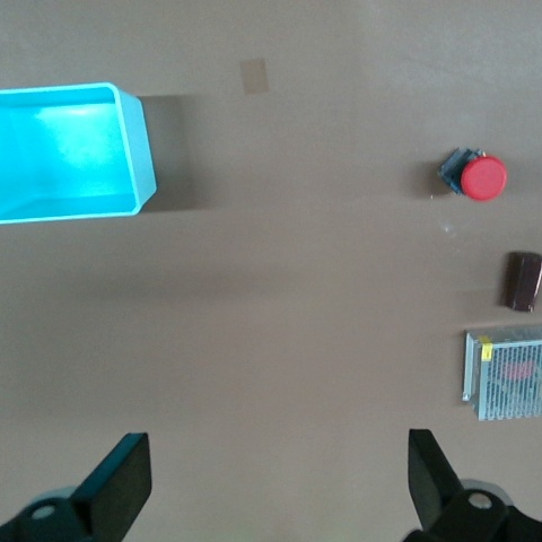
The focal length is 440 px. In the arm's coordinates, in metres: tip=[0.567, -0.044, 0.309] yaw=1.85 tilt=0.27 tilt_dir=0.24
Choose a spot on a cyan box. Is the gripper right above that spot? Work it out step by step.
Cyan box: at (52, 146)
Spot straight below the gripper: (301, 230)
Gap right in the image ≈ -0.244 m
Gap up in the image ≈ 0.092 m
Image right, in the arm's axes = (cos(yaw), sin(yaw)) = (cos(1.85), sin(1.85)) = (-0.276, 0.961)
Image up, in the arm's axes = (-sin(yaw), cos(yaw)) = (-0.961, -0.276)
Move = gap right × image right + gap up × image up = -0.244 × (-0.276, 0.961) + 0.092 × (-0.961, -0.276) = (-0.021, -0.260) m
Target = tip + move = (0.567, -0.044) + (-0.021, -0.260) = (0.546, -0.304) m
Length of the move = √((-0.021)² + (-0.260)²) = 0.261 m
Lined up (within 0.02 m)? 0.261 ≥ 0.02, so no
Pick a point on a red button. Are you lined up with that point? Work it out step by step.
Red button: at (482, 177)
Spot straight below the gripper: (301, 230)
Gap right in the image ≈ 0.156 m
Gap up in the image ≈ 0.061 m
Image right, in the arm's axes = (cos(yaw), sin(yaw)) = (cos(1.85), sin(1.85)) = (-0.276, 0.961)
Image up, in the arm's axes = (-sin(yaw), cos(yaw)) = (-0.961, -0.276)
Move = gap right × image right + gap up × image up = 0.156 × (-0.276, 0.961) + 0.061 × (-0.961, -0.276) = (-0.102, 0.133) m
Target = tip + move = (0.567, -0.044) + (-0.102, 0.133) = (0.465, 0.089) m
Length of the move = √((-0.102)² + 0.133²) = 0.168 m
Lined up (within 0.02 m)? 0.168 ≥ 0.02, so no
